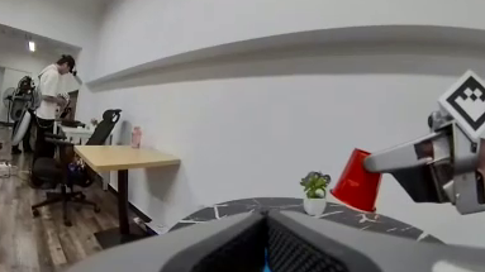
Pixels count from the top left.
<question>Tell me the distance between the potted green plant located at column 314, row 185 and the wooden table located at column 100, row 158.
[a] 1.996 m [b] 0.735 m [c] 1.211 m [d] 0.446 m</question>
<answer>[c]</answer>
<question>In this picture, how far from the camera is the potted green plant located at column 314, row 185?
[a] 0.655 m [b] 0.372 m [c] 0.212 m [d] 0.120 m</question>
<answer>[a]</answer>
